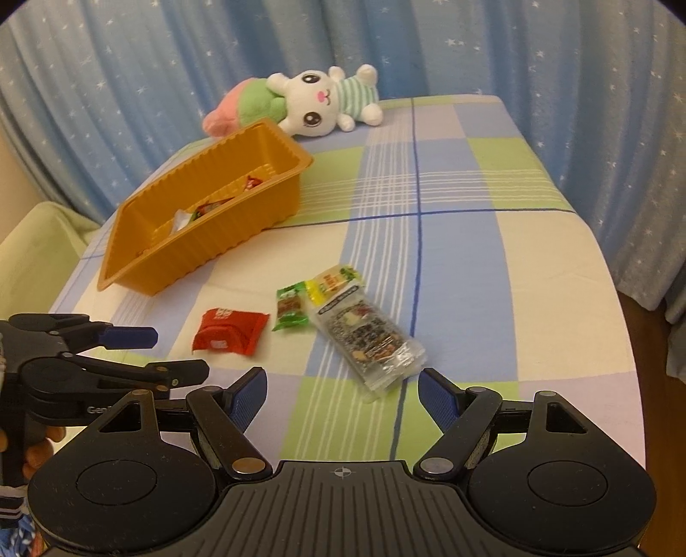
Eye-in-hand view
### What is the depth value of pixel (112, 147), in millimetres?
885 millimetres, roughly.

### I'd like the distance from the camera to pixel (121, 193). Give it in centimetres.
103.5 centimetres, roughly.

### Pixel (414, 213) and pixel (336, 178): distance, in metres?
Around 0.131 metres.

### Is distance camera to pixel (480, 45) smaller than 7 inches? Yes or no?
no

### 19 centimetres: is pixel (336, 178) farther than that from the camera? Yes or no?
yes

